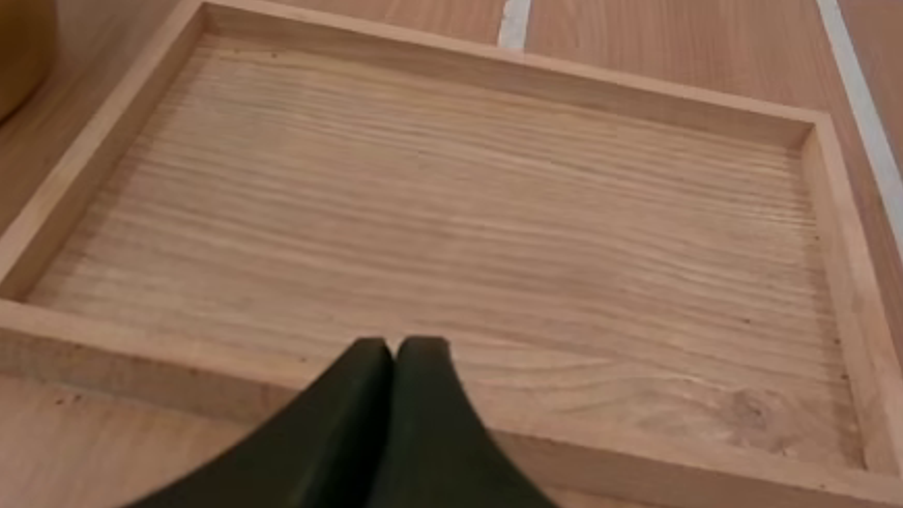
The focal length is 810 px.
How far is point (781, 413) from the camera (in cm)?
23.8
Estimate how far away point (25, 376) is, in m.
0.219
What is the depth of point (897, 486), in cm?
20.9
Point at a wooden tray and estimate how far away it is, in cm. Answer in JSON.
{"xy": [634, 251], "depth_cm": 27.4}
